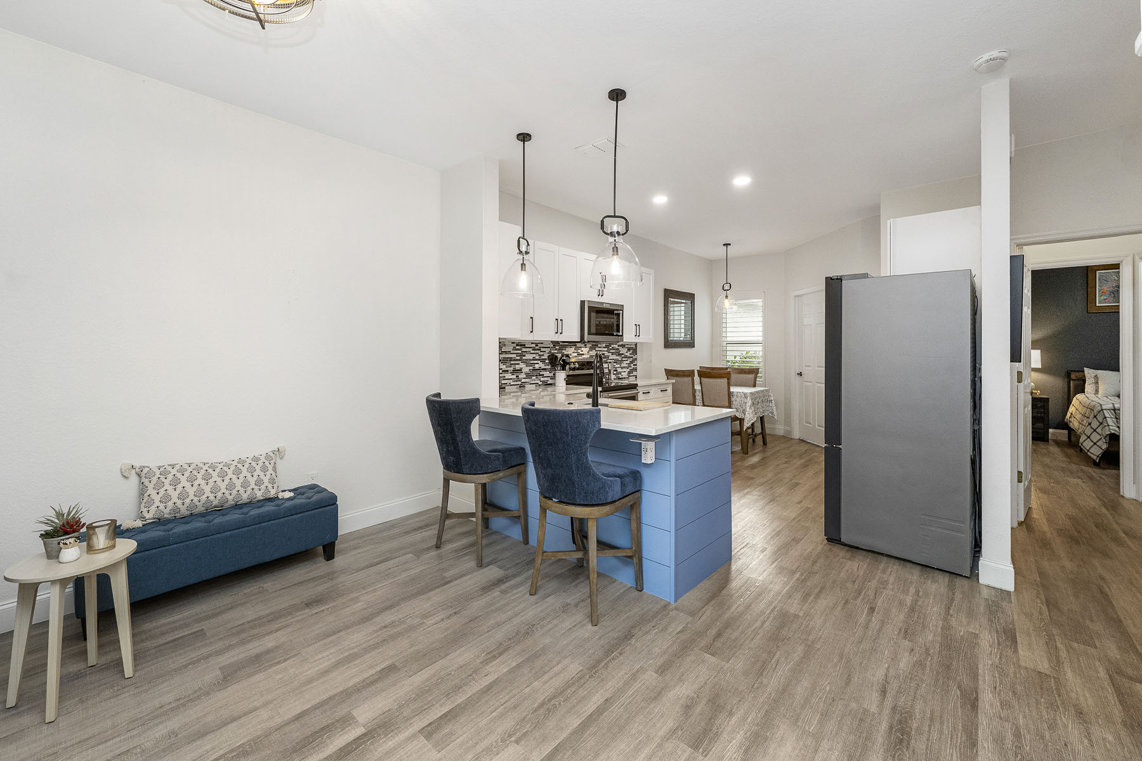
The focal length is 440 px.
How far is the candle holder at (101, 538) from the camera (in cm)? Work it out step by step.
Edges: (100, 520), (100, 552)
True size ≈ 12.9 cm
Apparent size = 552 - 520 = 32 px
Depth = focal length · true size / apparent size = 440 · 12.9 / 32 = 177.4 cm
